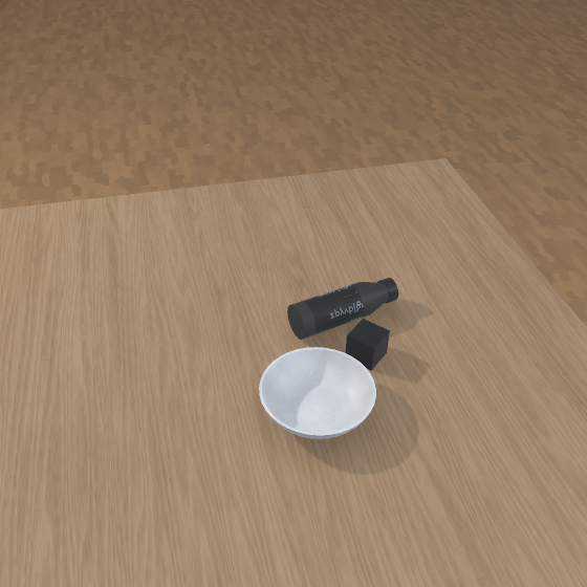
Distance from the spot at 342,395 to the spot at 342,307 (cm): 11 centimetres
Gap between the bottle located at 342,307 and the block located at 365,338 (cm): 2 centimetres
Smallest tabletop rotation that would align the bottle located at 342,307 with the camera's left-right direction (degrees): 28 deg
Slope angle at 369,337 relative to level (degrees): 0 deg
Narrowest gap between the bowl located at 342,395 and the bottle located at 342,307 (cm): 4 centimetres
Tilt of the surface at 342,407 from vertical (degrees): 87 deg
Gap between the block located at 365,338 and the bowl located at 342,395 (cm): 2 centimetres
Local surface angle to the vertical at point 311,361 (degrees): 35 deg
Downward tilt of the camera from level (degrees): 40 deg
